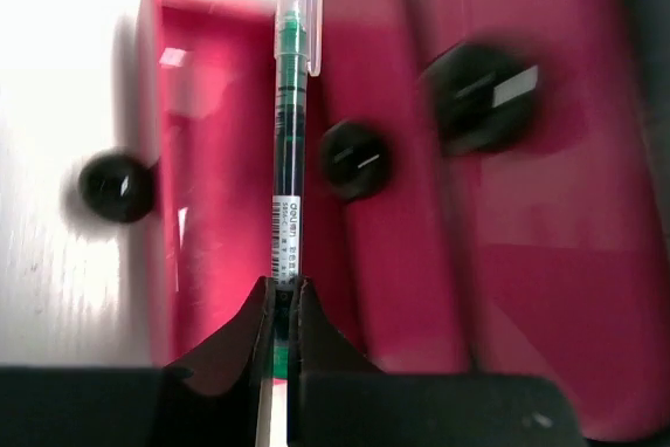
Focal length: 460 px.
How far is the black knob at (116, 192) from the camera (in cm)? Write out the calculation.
Real size ≈ 2.7 cm
Opposite edges: (116, 153), (116, 221)
Size in pixels = 221 − 153 = 68 px
Depth = focal length × real size / size in pixels = 460 × 2.7 / 68 = 18.3 cm
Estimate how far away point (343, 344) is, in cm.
9.0
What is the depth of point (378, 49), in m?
0.166
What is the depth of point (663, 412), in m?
0.100
